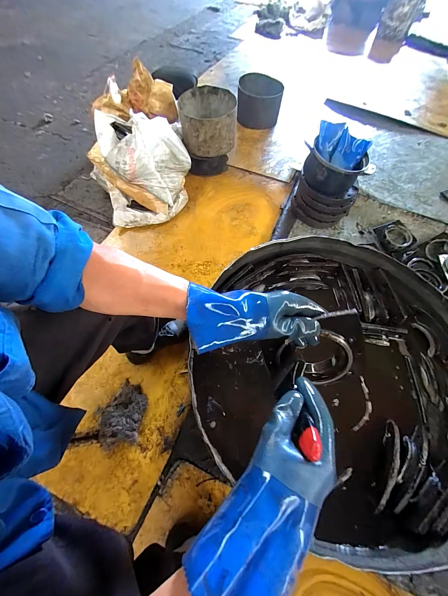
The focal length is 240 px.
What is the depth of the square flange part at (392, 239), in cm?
108.4
